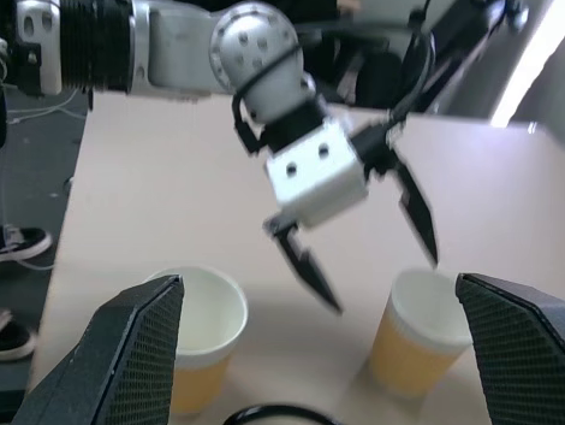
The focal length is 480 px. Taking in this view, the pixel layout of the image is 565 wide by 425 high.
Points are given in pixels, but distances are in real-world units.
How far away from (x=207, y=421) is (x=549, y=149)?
777 mm

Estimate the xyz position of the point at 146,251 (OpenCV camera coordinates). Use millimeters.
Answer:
(-130, 37, 448)

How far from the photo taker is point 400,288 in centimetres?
35.7

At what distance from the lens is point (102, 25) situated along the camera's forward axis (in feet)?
0.97

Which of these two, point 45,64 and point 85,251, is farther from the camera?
point 85,251

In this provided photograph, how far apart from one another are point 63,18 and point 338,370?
318 mm

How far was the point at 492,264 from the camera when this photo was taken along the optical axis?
1.773 ft

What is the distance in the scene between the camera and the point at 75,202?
0.48m

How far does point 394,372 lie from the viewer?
0.36 m

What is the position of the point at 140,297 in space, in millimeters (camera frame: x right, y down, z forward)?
(-25, 15, 83)

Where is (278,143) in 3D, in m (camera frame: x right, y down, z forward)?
(-0.003, -0.043, 0.305)

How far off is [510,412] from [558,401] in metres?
0.01

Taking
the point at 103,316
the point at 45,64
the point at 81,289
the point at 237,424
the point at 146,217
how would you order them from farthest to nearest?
1. the point at 146,217
2. the point at 81,289
3. the point at 45,64
4. the point at 237,424
5. the point at 103,316

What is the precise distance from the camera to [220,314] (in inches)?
12.87

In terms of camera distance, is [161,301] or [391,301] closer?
[161,301]

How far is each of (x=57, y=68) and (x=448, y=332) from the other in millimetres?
313

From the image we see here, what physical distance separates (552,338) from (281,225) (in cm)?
25.2

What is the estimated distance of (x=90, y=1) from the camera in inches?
11.58

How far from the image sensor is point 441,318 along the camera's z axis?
347mm

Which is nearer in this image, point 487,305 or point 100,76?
point 487,305

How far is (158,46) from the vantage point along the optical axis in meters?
0.31

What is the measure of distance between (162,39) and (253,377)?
250 mm

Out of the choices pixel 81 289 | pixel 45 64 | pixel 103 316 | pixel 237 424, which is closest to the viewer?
pixel 103 316
